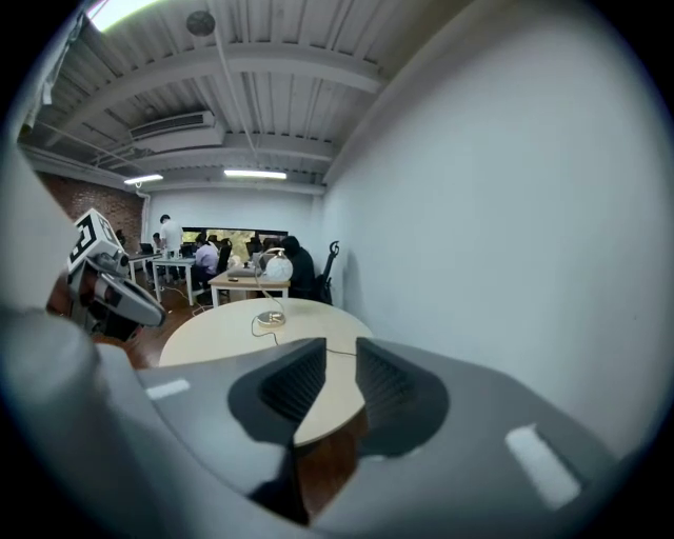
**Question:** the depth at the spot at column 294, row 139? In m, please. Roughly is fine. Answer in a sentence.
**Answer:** The camera is 2.1 m from the spot at column 294, row 139.

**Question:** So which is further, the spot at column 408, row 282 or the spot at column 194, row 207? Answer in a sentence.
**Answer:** The spot at column 194, row 207 is further.

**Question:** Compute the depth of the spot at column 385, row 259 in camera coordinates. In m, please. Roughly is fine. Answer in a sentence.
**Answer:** The spot at column 385, row 259 sits about 1.2 m away.

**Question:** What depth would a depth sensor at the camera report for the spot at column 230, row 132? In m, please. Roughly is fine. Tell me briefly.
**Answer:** Approximately 1.8 m.

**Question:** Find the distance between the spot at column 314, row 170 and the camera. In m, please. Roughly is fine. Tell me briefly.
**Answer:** 3.4 m, roughly.

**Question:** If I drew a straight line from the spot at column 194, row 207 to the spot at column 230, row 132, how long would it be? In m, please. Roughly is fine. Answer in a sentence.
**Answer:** I'd say 2.5 m.

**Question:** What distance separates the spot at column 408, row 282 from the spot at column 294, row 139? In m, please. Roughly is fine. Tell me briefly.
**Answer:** Best guess: 2.7 m.

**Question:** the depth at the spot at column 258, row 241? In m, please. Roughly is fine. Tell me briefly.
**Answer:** Maybe 3.8 m.

